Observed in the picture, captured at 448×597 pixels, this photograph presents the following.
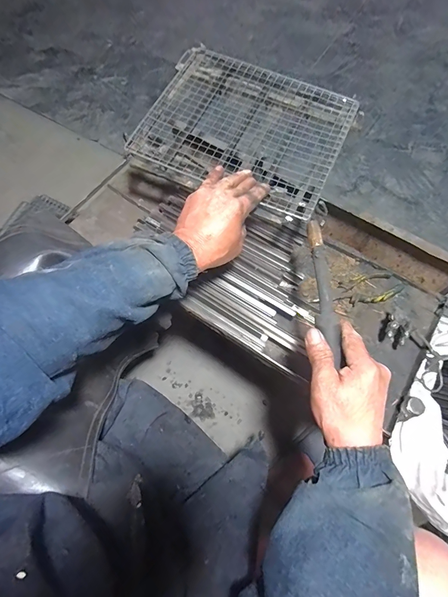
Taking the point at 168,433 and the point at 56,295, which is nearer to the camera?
the point at 56,295

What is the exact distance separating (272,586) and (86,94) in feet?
5.26

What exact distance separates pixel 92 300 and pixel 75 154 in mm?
1139

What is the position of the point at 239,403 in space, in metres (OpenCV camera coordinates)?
(0.040, 0.274, 0.854)

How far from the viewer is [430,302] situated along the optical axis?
0.55 meters

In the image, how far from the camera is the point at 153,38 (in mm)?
1488

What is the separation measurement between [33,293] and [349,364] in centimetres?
30.7

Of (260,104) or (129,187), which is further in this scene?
(129,187)

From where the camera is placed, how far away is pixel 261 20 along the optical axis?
1.50 metres

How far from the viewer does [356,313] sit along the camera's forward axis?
1.756ft

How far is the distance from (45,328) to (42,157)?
1.18 meters

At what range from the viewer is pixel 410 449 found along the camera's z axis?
21.47 inches

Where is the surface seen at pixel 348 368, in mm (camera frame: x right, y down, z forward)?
(126, 70, 332)

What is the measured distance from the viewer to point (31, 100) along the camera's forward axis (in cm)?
129.8

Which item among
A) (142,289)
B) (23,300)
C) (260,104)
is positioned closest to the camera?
(23,300)

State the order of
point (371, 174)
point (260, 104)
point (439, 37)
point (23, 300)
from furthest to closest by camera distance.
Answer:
point (439, 37) → point (371, 174) → point (260, 104) → point (23, 300)

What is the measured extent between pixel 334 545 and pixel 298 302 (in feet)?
1.08

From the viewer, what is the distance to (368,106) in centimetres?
129.2

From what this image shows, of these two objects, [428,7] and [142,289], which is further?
[428,7]

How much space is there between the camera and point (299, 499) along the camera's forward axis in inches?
12.07

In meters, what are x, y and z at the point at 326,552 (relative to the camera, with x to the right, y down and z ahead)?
(0.087, 0.216, 0.278)

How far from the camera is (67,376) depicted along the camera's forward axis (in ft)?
1.16

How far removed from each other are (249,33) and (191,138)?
1345mm
